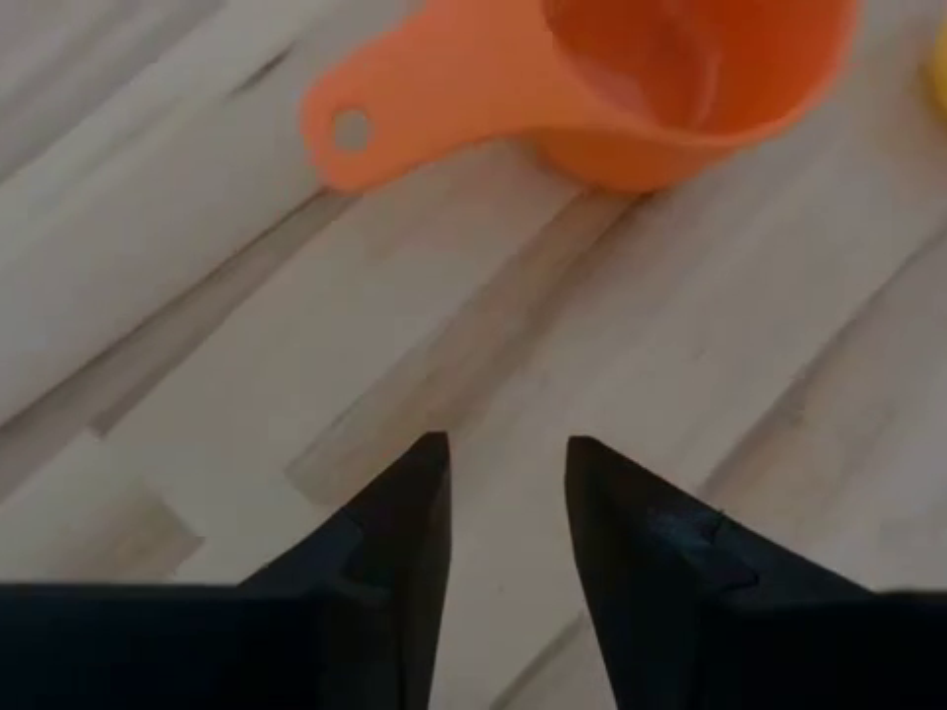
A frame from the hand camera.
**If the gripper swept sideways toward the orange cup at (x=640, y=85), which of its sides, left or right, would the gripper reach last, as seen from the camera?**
right

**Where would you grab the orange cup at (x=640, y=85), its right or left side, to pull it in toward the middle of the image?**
left

